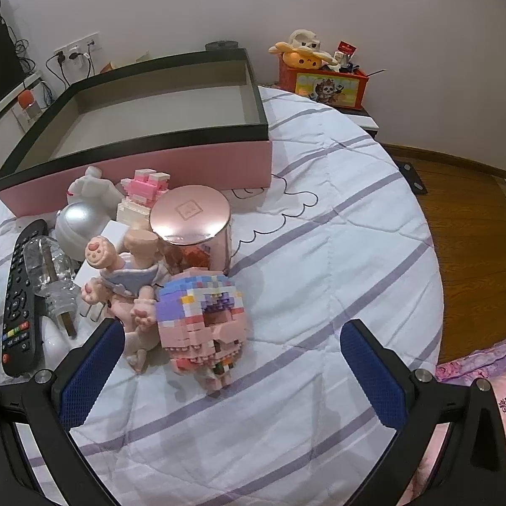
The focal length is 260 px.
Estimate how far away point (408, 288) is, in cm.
15.1
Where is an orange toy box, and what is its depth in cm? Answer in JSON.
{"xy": [327, 87], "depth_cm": 78.2}
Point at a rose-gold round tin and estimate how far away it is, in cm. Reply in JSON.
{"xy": [190, 219], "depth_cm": 13.5}
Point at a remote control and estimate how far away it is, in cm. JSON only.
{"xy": [20, 344], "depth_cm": 12.1}
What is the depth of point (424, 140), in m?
1.159
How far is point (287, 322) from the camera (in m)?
0.149
